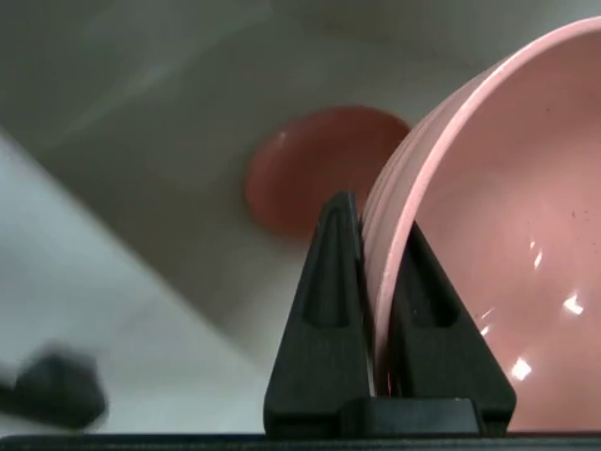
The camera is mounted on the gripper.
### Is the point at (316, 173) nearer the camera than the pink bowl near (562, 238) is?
nope

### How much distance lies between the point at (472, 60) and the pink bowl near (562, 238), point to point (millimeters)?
about 313 mm

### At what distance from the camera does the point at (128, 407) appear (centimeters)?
about 16.7 cm

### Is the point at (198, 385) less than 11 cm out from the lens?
nope

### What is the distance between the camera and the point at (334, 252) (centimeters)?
about 9.3 cm

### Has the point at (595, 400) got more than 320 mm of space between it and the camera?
nope

